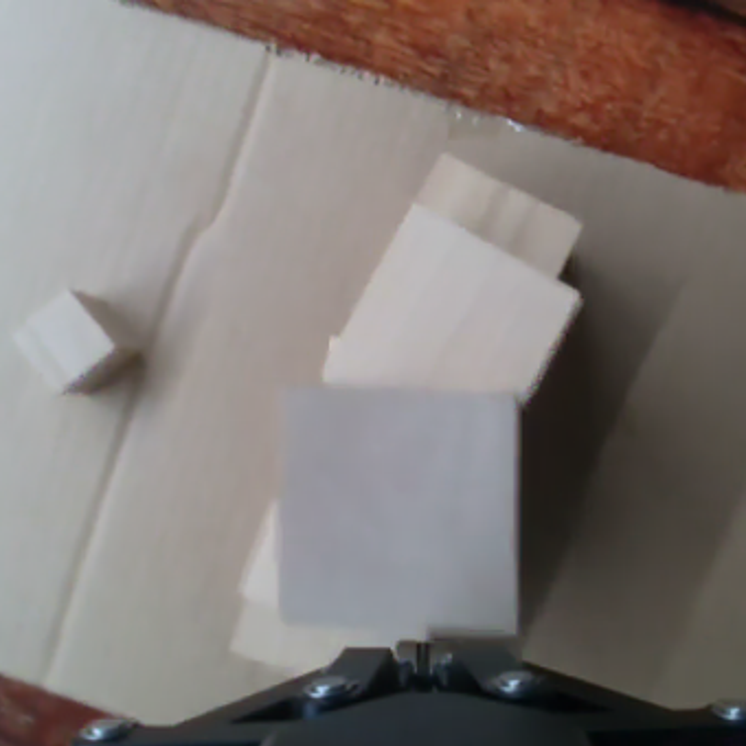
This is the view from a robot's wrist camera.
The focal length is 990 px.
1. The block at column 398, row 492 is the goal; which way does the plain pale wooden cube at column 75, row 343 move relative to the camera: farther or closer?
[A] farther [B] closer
[B] closer
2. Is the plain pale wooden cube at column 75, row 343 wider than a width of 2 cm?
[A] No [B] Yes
[B] Yes
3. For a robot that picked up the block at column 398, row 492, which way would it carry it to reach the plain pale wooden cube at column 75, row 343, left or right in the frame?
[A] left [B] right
[A] left
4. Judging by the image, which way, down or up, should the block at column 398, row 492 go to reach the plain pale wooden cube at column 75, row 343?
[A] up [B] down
[A] up
